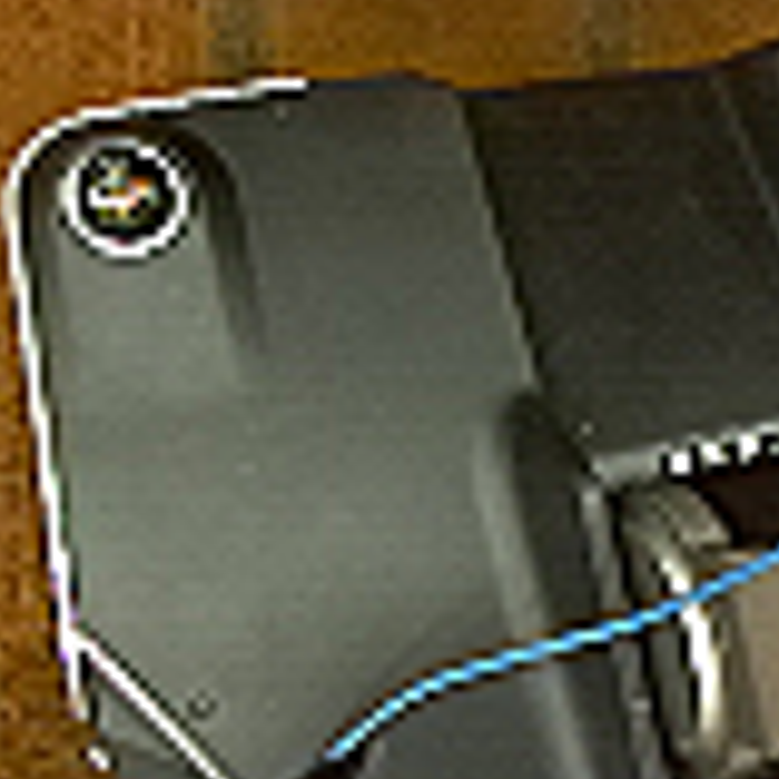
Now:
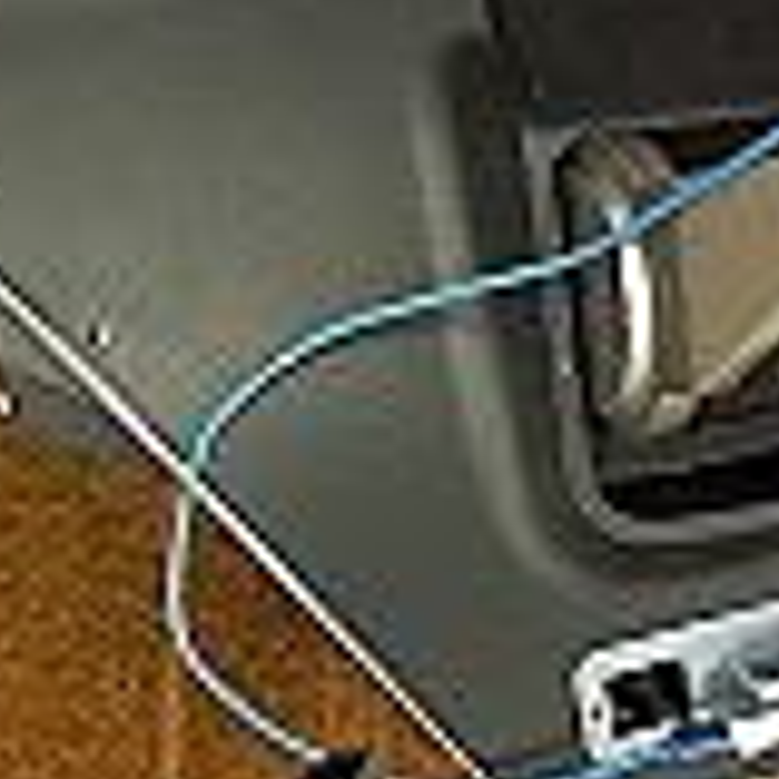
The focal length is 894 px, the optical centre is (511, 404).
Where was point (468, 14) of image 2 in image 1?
[518, 371]
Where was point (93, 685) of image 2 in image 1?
out of view
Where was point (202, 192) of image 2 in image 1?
[290, 561]
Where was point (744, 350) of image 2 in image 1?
out of view
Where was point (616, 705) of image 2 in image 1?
out of view
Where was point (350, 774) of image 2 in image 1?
on the gripper
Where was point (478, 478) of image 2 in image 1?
out of view
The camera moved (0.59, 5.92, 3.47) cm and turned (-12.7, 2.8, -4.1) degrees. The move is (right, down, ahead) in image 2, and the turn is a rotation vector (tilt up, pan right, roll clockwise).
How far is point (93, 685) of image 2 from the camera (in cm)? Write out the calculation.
Match in image 1: out of view, so can't triangulate
Depth by eye ~ 65.5 cm
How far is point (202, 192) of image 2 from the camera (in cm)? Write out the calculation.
Match in image 1: (290, 561)
Lens distortion: small
Without the rotation = (290, 561) rotated by (12.7, -2.8, 4.1) degrees = (242, 344)
Shift in y = 344 - 192 = 152 px
Pixels from centre = 344 - 404 = -60 px
Depth = (focal length * move down - pixels from centre * move ahead) / shift = (894 * 5.92 - (-60) * 3.47) / 152 = (5292.48 - (-208.2)) / 152 = 5500.68 / 152 = 36.2 cm
